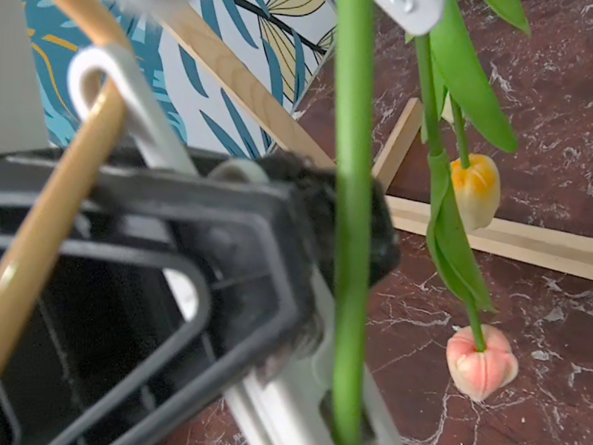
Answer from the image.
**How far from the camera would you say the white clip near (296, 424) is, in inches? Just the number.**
2.9

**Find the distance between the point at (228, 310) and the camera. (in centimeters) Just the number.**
6.8

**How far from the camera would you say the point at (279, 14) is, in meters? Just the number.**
0.861

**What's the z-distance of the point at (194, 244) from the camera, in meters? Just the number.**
0.069

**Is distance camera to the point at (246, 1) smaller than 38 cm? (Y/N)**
N

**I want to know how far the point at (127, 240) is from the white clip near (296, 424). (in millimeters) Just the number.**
34

